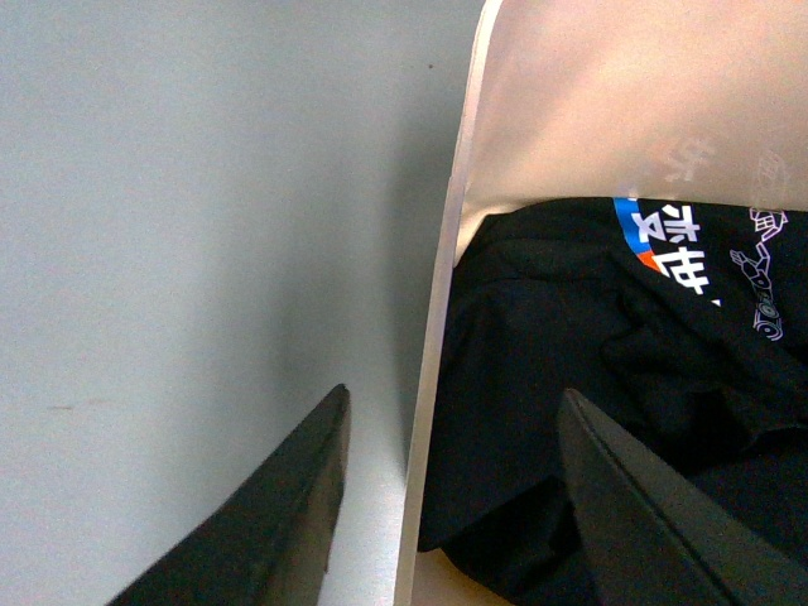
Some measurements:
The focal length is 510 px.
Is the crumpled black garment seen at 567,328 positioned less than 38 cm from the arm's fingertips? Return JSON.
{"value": true}

